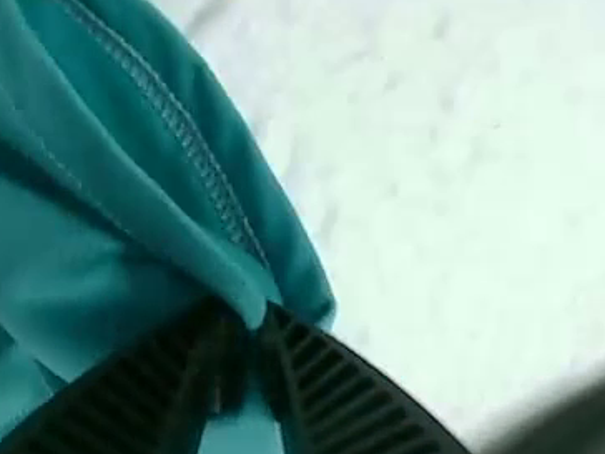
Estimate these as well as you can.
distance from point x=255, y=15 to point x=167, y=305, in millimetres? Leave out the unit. 137
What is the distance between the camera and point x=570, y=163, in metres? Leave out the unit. 0.274
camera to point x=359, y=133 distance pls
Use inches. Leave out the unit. 10.3
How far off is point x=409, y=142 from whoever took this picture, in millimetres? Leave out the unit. 265
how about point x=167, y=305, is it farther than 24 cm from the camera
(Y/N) N.
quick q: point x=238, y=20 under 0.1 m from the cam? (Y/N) N.
